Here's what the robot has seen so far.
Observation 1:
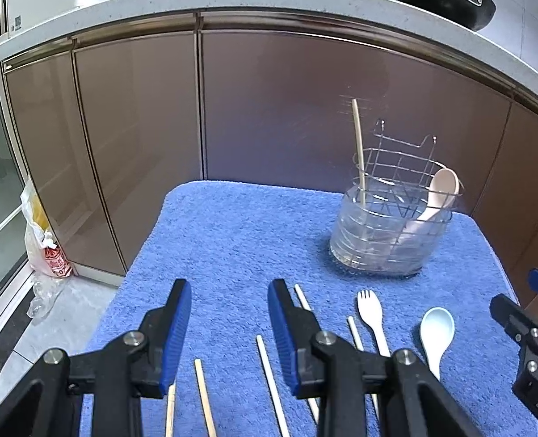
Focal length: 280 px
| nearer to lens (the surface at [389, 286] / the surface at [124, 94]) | The surface at [389, 286]. |
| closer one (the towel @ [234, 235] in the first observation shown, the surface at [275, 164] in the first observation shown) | The towel @ [234, 235] in the first observation shown. |
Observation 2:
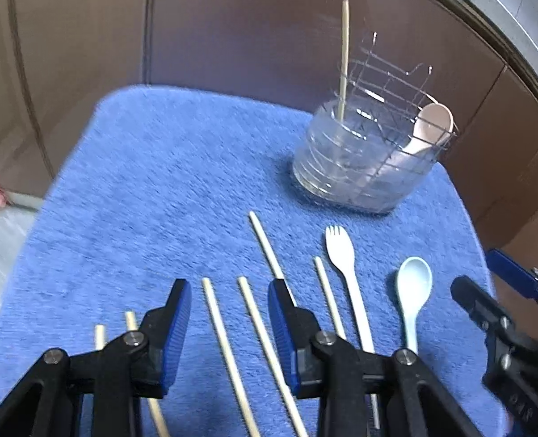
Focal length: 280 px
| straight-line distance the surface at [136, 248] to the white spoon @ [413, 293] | 256 millimetres. |
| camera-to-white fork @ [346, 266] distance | 241 millimetres. |
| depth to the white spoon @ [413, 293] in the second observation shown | 238 millimetres. |
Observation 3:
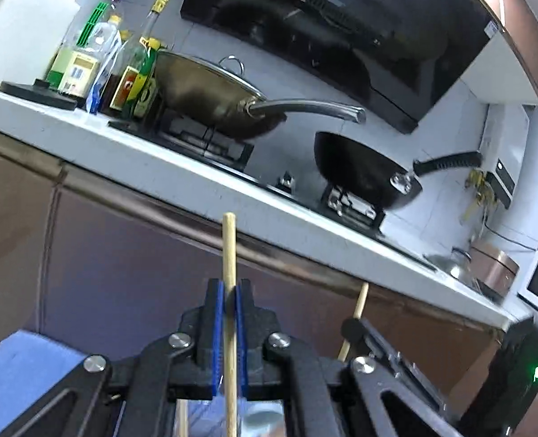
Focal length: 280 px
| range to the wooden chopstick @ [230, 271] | 126 millimetres. |
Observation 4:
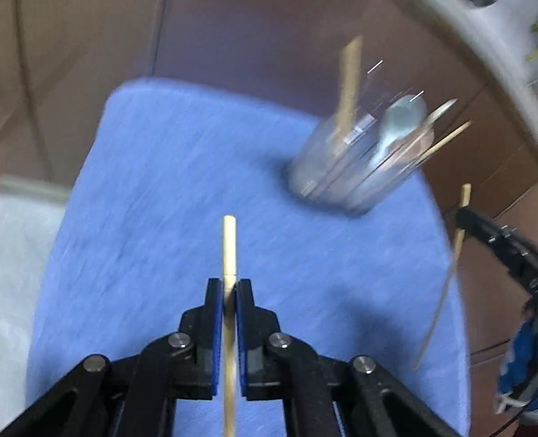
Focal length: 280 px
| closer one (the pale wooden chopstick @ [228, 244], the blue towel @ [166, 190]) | The pale wooden chopstick. |
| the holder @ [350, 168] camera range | 288 millimetres. |
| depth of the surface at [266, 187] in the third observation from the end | 279 millimetres. |
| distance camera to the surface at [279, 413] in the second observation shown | 158 millimetres. |
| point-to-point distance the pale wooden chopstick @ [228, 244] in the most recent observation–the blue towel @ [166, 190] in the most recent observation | 179 millimetres. |
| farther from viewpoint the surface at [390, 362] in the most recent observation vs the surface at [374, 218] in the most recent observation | The surface at [374, 218] in the most recent observation. |
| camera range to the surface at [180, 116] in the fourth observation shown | 338 millimetres. |
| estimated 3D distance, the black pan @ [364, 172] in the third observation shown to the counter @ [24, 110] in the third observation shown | 608 millimetres. |
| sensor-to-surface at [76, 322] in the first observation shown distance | 643 millimetres. |
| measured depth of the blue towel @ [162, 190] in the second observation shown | 240 millimetres. |
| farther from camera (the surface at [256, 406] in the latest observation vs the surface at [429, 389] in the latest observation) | The surface at [429, 389] in the latest observation. |
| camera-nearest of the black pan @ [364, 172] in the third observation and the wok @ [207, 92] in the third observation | The wok. |
